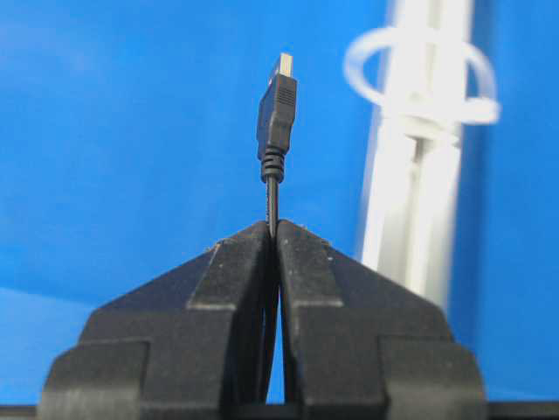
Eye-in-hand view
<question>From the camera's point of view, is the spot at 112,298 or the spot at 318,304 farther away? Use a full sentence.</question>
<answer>Of the spot at 318,304 and the spot at 112,298, the more distant from the viewpoint is the spot at 112,298.</answer>
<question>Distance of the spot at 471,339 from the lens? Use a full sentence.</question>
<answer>The camera sees the spot at 471,339 at a depth of 215 mm.</answer>
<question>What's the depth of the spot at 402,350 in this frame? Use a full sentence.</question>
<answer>The spot at 402,350 sits 80 mm from the camera.</answer>
